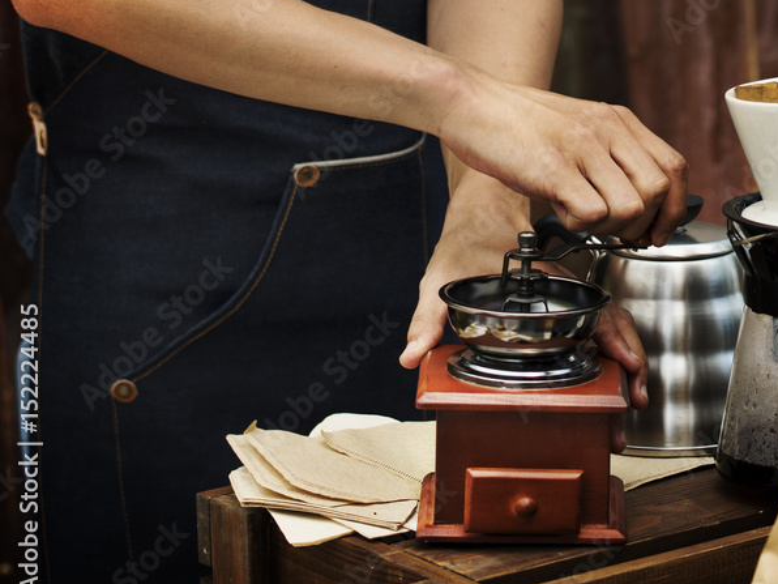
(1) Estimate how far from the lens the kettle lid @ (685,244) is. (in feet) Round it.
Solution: 5 feet
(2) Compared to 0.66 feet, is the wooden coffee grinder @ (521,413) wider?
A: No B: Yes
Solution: A
